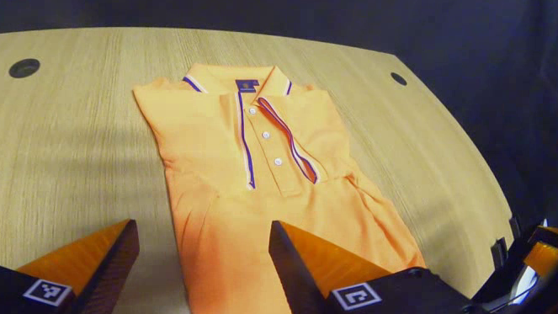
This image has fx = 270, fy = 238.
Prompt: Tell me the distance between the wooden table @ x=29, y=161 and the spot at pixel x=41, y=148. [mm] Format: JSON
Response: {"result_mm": 25}

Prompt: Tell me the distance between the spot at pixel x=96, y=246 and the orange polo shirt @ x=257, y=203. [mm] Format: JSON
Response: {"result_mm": 209}

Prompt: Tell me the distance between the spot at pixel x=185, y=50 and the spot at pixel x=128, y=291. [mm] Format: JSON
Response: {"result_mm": 441}

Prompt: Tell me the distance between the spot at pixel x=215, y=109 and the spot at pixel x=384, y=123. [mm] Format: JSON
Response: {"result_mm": 336}

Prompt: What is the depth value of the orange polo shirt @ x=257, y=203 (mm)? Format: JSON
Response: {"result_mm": 303}

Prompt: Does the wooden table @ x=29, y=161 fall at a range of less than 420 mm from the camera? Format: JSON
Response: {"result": true}

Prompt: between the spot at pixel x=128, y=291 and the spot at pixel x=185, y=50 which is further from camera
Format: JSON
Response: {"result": "spot at pixel x=185, y=50"}

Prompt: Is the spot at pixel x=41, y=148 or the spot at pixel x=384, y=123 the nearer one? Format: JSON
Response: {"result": "spot at pixel x=41, y=148"}

